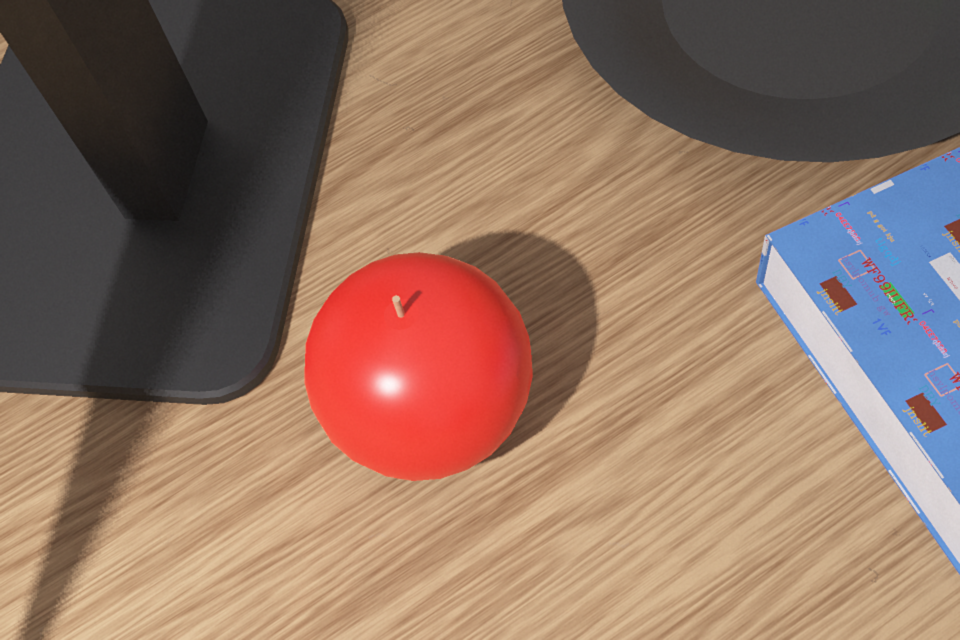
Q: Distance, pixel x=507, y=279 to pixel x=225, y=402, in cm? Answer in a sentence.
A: Measured point to point, pixel x=507, y=279 and pixel x=225, y=402 are 13cm apart.
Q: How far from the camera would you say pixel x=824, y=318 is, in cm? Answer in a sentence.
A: The depth of pixel x=824, y=318 is 41cm.
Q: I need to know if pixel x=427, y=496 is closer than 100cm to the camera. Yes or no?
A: yes
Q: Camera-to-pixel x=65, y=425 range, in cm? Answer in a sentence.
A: Pixel x=65, y=425 appears at a camera distance of 46cm.
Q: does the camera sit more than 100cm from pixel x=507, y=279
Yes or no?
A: no
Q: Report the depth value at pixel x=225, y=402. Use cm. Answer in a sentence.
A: The range from the camera to pixel x=225, y=402 is 45cm.
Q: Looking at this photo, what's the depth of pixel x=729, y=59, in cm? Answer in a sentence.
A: The distance from the camera to pixel x=729, y=59 is 51cm.
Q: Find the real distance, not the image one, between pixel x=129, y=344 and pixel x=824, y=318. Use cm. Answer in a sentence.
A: Measured point to point, pixel x=129, y=344 and pixel x=824, y=318 are 27cm apart.
